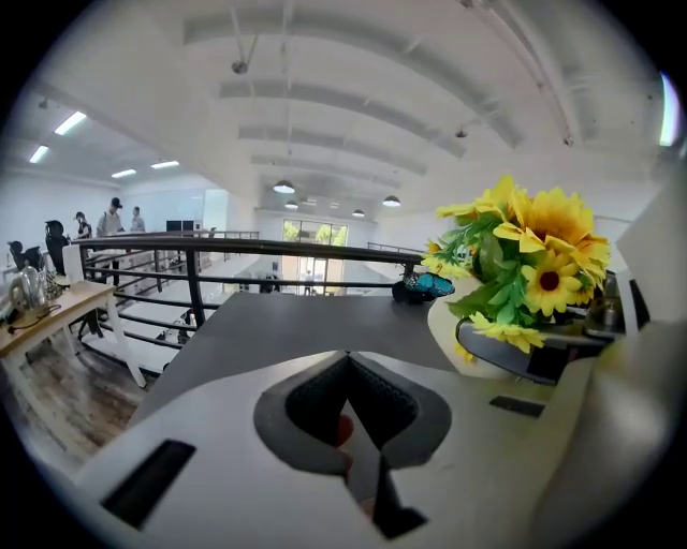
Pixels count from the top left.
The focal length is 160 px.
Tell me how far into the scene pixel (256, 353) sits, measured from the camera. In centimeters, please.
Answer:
38.9
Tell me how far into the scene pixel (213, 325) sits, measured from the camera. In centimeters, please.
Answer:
45.0
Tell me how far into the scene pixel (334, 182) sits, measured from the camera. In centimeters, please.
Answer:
544.1
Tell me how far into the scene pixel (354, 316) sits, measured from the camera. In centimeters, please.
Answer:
68.3
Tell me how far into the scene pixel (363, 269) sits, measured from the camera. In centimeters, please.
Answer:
708.5
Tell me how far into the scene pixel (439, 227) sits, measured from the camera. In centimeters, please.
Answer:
423.2
